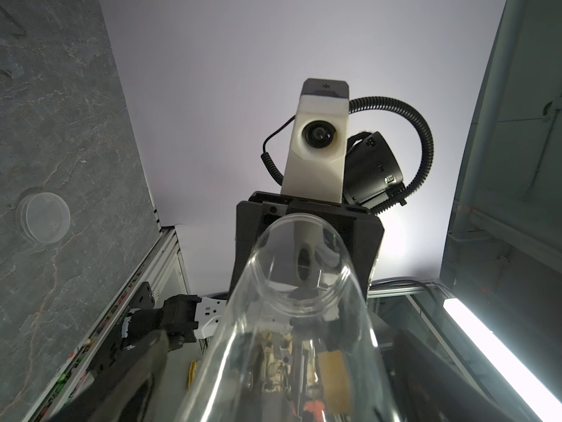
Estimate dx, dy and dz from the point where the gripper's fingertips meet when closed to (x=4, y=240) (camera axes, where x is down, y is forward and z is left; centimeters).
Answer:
(-1.8, 16.0, 30.8)

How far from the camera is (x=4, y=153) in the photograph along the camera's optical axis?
25.9 centimetres

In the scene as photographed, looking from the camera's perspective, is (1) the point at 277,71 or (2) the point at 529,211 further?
(2) the point at 529,211

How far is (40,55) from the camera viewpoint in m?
0.311

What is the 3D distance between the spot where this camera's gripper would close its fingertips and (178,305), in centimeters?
41.3

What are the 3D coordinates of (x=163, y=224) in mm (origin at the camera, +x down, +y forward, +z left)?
(37, 716, 363)

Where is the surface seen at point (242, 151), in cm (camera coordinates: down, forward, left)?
(-15.5, 64.9, 10.6)

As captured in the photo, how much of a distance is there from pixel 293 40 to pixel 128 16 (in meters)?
0.363

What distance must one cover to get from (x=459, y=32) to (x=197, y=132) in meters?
0.691

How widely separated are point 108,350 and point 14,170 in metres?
0.302

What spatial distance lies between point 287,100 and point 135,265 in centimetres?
51.6

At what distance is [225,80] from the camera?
22.54 inches

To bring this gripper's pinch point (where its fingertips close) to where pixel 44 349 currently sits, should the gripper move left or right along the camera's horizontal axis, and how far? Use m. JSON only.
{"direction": "left", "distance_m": 0.301}

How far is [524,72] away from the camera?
1.911 metres

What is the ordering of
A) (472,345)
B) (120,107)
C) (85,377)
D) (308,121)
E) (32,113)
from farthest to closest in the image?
(472,345)
(120,107)
(85,377)
(32,113)
(308,121)

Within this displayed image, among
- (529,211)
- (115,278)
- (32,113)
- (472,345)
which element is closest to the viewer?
(32,113)

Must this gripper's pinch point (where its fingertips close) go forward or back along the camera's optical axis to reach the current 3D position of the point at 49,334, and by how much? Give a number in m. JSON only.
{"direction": "forward", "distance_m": 0.208}

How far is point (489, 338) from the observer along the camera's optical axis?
2.145 feet

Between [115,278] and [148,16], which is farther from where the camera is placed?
[148,16]

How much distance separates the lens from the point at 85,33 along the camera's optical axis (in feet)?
1.302

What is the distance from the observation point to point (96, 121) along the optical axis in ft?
1.350

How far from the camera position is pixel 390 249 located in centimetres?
81.8

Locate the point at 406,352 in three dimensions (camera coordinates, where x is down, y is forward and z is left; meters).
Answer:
(0.046, 0.085, -0.044)

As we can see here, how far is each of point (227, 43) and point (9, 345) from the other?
608mm

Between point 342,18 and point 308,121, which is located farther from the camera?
point 342,18

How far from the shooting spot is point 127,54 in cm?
51.6

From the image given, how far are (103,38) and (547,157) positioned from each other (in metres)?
3.080
